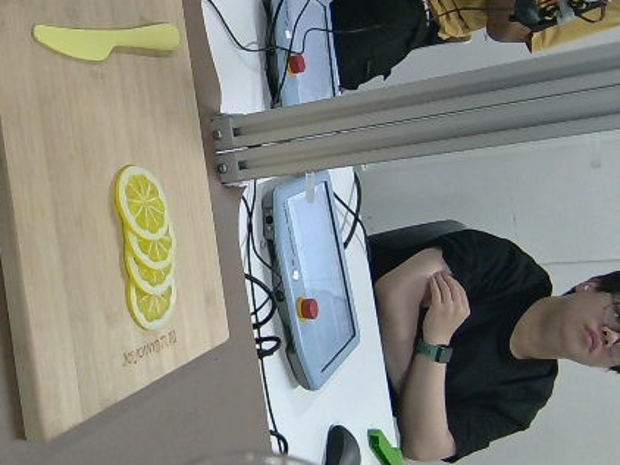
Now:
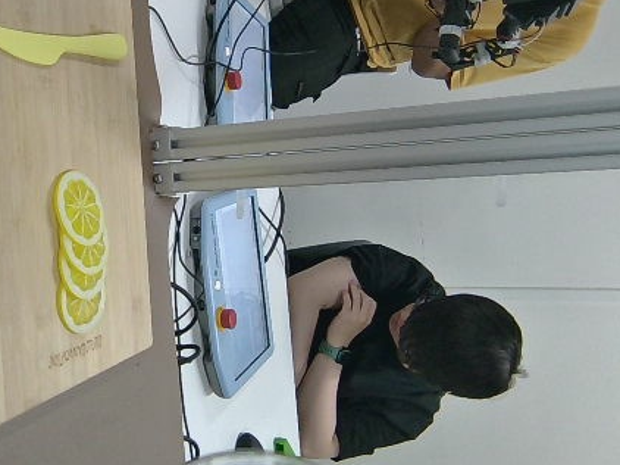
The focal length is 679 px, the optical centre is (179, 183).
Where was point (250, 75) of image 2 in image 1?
[314, 57]
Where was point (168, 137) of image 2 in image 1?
[229, 125]
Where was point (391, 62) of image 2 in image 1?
[464, 31]
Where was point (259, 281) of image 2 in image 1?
[339, 268]
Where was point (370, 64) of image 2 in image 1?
[442, 34]
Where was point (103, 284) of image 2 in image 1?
[173, 279]
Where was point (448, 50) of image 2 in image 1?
[526, 11]
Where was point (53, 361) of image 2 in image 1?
[127, 359]
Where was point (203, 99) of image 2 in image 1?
[266, 86]
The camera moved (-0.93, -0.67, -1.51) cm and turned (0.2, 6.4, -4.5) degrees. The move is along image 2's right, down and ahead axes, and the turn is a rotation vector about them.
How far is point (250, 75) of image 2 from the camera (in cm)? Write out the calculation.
In image 1: (314, 57)
Lens distortion: small
With the camera's turn undone = (314, 57) rotated by (-0.2, -6.4, 4.5) degrees = (246, 69)
Shift in y = 69 − 75 = -6 px, too small to triangulate
Depth ≈ 116.6 cm
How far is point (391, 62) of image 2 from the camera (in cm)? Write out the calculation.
In image 1: (464, 31)
Lens distortion: small
With the camera's turn undone = (464, 31) rotated by (-0.2, -6.4, 4.5) degrees = (389, 58)
Shift in y = 58 − 62 = -4 px, too small to triangulate
Depth ≈ 169.4 cm
